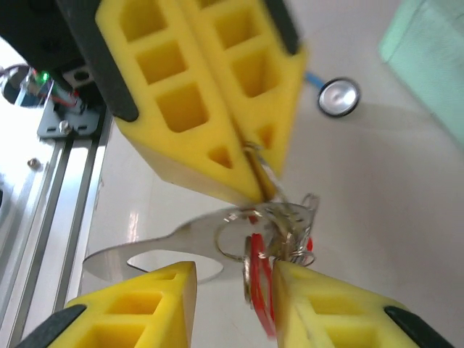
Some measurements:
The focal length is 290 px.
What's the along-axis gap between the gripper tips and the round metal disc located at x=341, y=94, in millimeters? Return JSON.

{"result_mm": 258}

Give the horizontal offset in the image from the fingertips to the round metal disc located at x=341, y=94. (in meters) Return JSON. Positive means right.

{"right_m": 0.121}

